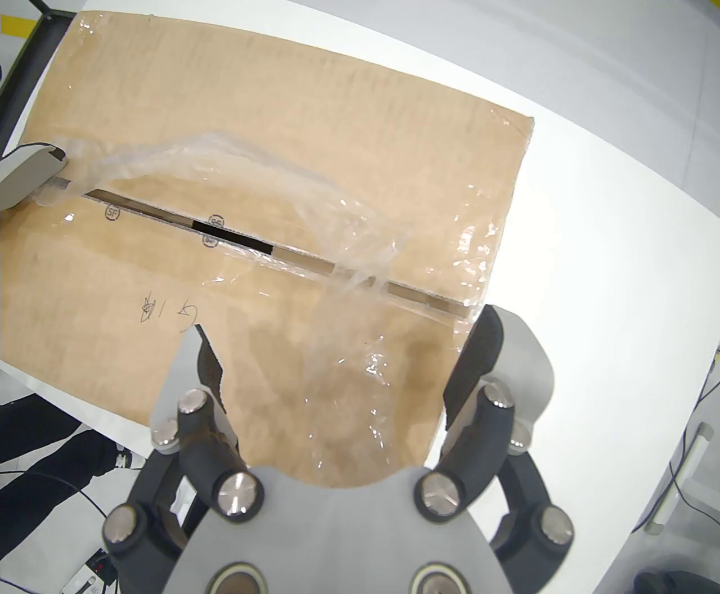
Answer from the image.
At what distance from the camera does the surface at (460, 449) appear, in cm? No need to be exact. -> 7 centimetres.
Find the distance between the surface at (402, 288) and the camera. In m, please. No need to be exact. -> 0.15 metres.
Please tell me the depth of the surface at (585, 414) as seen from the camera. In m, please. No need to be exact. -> 0.31 metres.
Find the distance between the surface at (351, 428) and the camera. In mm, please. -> 151 millimetres.
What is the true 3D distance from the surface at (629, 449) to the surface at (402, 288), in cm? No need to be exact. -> 41 centimetres.
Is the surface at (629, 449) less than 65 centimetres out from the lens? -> Yes.
